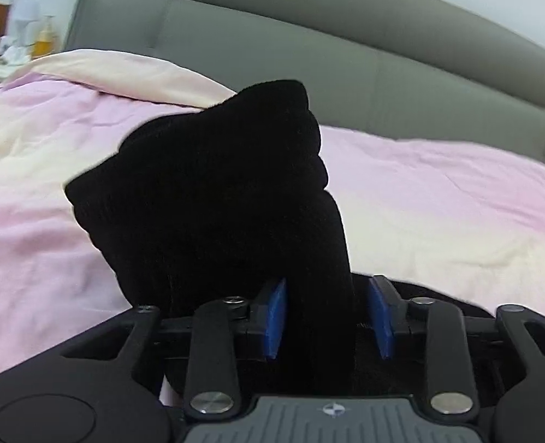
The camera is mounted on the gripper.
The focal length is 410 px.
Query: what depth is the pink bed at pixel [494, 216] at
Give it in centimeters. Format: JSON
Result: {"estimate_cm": 73.9}
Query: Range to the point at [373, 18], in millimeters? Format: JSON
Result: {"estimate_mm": 1126}
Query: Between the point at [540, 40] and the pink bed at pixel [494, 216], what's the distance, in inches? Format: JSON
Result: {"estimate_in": 40.3}
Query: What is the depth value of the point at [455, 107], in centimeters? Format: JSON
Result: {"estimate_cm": 115.7}
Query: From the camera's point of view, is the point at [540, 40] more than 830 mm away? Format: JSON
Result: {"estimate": true}
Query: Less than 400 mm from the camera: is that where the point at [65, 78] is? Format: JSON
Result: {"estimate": false}
